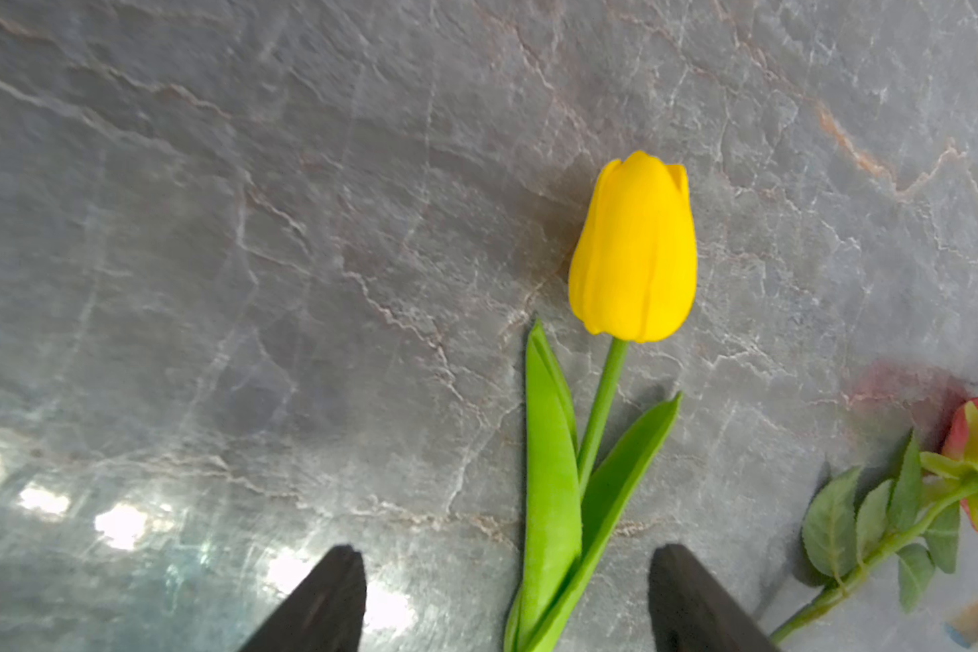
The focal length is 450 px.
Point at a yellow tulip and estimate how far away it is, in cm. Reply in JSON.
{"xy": [635, 253], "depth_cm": 10.8}
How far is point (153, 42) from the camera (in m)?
0.084
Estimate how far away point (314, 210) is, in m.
0.102
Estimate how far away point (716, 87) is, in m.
0.145
